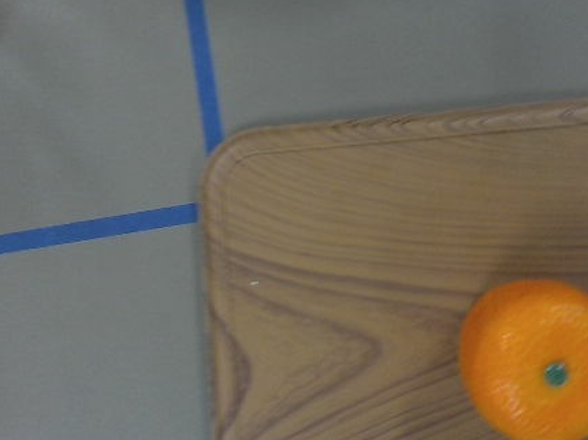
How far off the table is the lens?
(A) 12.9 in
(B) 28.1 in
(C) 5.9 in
A

